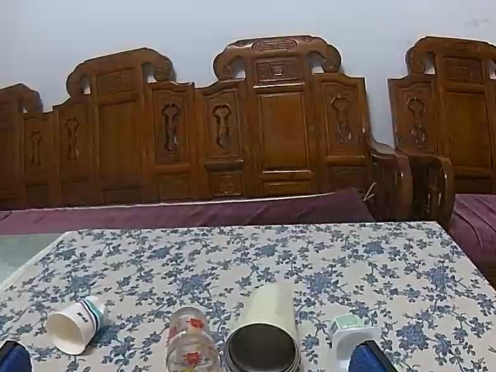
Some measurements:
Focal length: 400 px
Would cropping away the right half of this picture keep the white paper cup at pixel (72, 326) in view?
Yes.
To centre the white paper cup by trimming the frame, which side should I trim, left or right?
Right.
